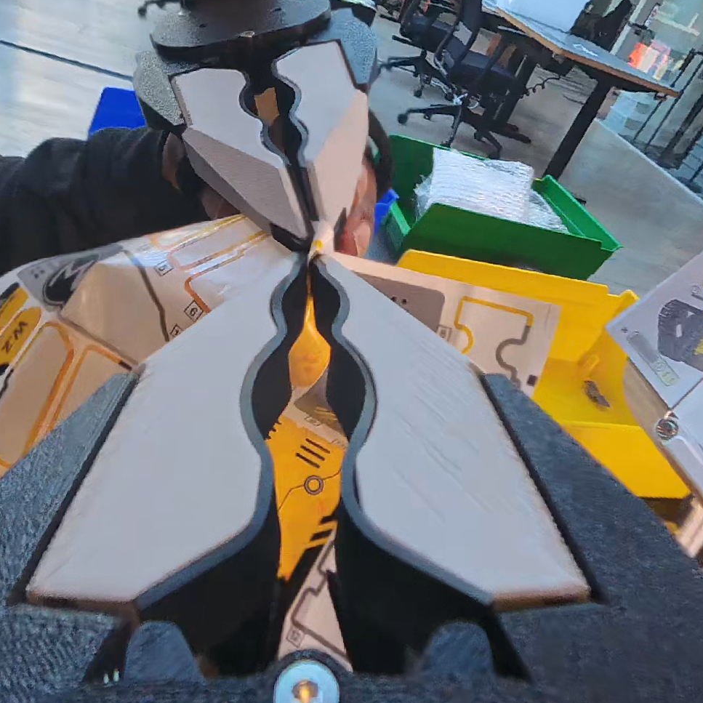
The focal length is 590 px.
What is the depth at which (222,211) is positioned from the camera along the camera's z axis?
226 mm

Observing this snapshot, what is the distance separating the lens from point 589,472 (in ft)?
0.27

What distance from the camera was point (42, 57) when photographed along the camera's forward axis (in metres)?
2.63

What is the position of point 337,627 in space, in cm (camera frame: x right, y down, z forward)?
(-0.4, 6.8, 15.0)

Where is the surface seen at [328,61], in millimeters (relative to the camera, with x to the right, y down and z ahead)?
(-9, -103, 200)

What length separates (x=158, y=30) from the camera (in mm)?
222

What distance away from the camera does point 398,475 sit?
0.08 meters

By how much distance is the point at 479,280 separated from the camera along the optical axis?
1.956 feet

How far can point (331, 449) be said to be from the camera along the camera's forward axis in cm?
15.3

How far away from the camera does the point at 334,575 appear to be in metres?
0.16

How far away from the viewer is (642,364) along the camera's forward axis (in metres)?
0.40
